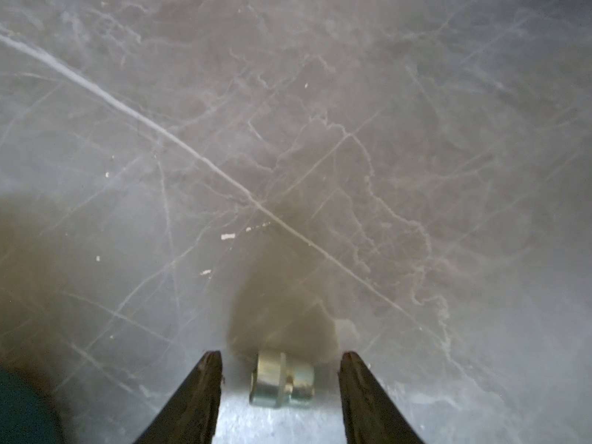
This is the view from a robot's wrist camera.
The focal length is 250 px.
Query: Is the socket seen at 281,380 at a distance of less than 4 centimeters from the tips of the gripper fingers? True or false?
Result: True
